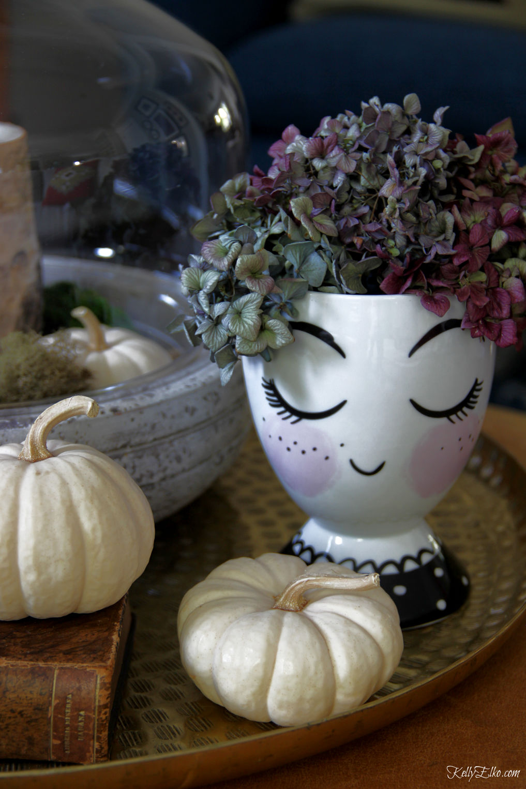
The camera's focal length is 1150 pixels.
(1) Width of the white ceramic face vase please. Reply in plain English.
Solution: Probably around 9.5 cm.
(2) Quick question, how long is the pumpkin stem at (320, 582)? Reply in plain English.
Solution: 4.2 cm or so.
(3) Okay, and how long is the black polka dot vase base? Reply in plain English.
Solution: 8.7 cm end to end.
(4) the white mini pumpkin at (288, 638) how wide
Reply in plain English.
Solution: Probably around 8.8 cm.
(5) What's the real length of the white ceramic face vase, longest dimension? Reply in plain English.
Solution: That's around 14.5 cm.
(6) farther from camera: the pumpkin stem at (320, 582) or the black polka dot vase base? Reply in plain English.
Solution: It's the black polka dot vase base.
